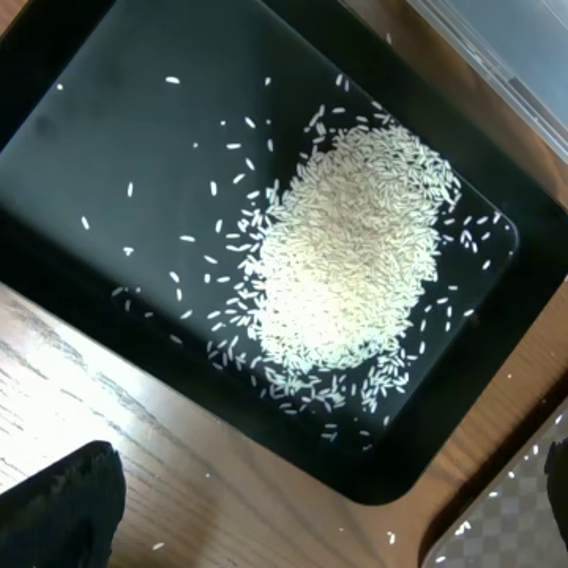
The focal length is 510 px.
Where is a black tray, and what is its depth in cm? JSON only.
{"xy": [67, 123], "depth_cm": 24.4}
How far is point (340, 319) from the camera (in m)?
0.285
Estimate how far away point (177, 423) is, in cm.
27.9
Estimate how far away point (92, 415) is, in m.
0.269
